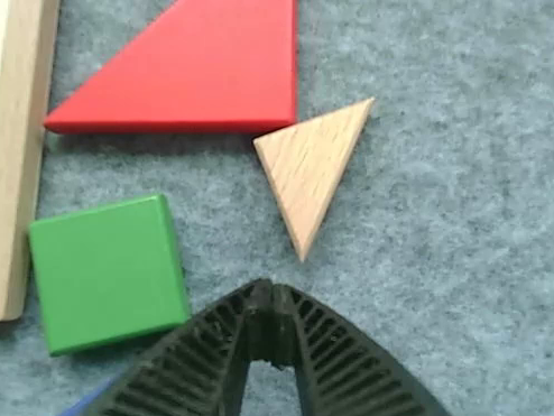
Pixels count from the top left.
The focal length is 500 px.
**Question:** For my lab report, what is the width of the green square at 107,261? (Unit: mm)
**Answer:** Approximately 35 millimetres

**Question:** camera to the wooden triangle at 306,155 distance pls
(Unit: mm)
**Answer:** Approximately 131 millimetres

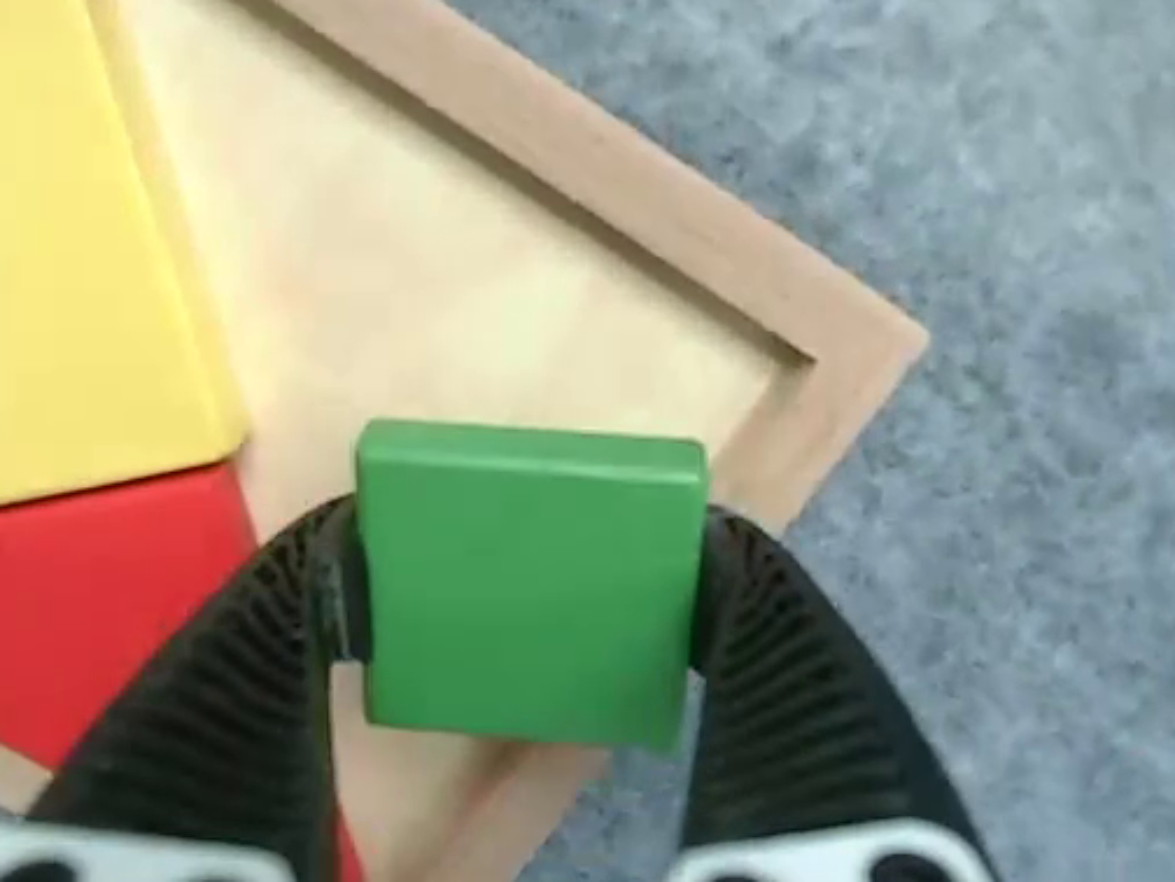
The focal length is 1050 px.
**Question:** For my lab report, what is the width of the green square block at 530,554? (Unit: mm)
**Answer:** Approximately 35 millimetres

**Question:** camera to the green square block at 530,554 distance pls
(Unit: mm)
**Answer:** Approximately 112 millimetres

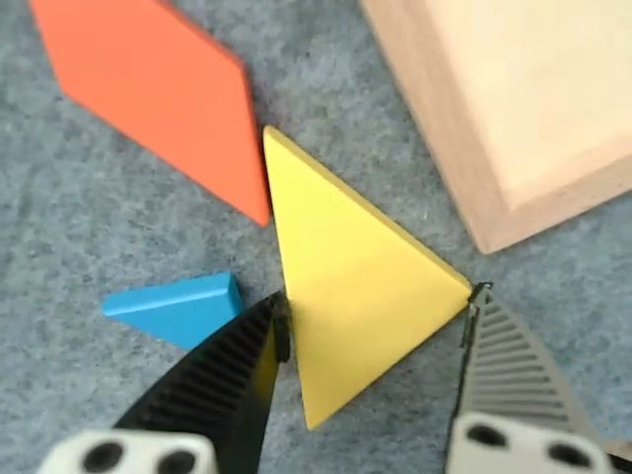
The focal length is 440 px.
**Question:** For my lab report, what is the width of the small light-blue triangle at 181,313? (Unit: mm)
**Answer:** Approximately 17 millimetres

**Question:** camera to the yellow triangle at 371,293 distance pls
(Unit: mm)
**Answer:** Approximately 114 millimetres

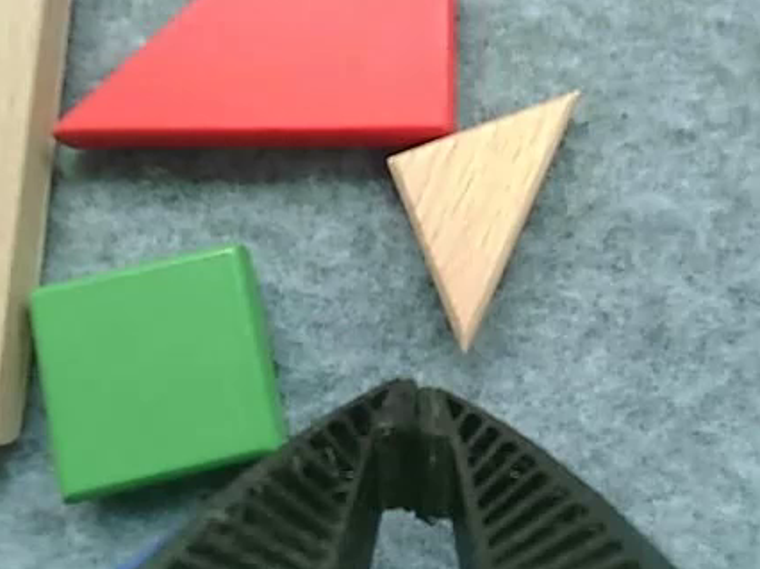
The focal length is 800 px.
**Question:** camera to the green square at 154,352 distance pls
(Unit: mm)
**Answer:** Approximately 128 millimetres

